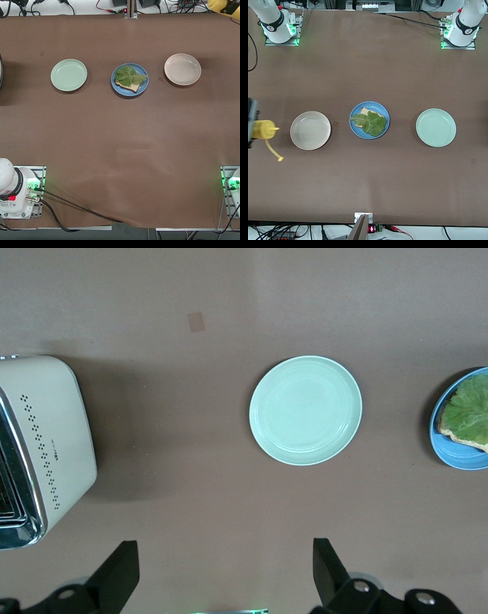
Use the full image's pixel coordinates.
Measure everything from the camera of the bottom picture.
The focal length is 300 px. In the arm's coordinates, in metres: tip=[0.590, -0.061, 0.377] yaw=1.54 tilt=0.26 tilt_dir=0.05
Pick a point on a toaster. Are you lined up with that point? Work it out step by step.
Toaster: pixel (45, 440)
Where the gripper would land: (235, 396)
Error right in the picture ≈ -0.258 m
Error up in the picture ≈ -0.023 m
Picture right, in the arm's axes = (cos(yaw), sin(yaw)) = (cos(1.54), sin(1.54)) = (0.031, 1.000)
Picture up, in the arm's axes = (-sin(yaw), cos(yaw)) = (-1.000, 0.031)
Move = error right × picture right + error up × picture up = -0.258 × (0.031, 1.000) + (-0.023) × (-1.000, 0.031) = (0.015, -0.259) m
Target = tip + move = (0.590, -0.061) + (0.015, -0.259) = (0.605, -0.320) m
Length of the move = √(0.015² + (-0.259)²) = 0.259 m
Lined up (within 0.02 m)? 0.259 ≥ 0.02, so no
